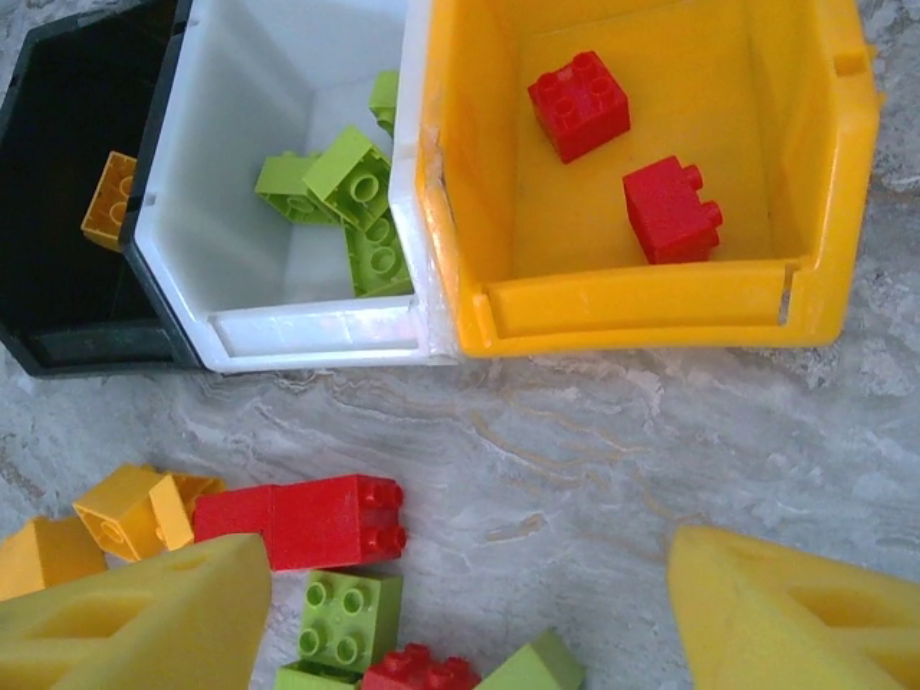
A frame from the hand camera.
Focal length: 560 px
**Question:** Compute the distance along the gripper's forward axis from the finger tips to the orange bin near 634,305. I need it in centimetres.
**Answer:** 9.8

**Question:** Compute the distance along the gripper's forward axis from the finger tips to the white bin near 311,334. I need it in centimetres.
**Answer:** 13.5

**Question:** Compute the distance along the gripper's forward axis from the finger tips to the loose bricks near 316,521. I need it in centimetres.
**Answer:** 9.1

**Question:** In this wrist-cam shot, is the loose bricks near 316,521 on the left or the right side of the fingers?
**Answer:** left

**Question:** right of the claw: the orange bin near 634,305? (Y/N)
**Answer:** Y

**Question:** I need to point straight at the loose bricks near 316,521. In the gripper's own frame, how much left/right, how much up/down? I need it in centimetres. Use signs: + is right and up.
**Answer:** [-5.4, -7.6]

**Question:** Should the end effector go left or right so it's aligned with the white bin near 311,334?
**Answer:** left

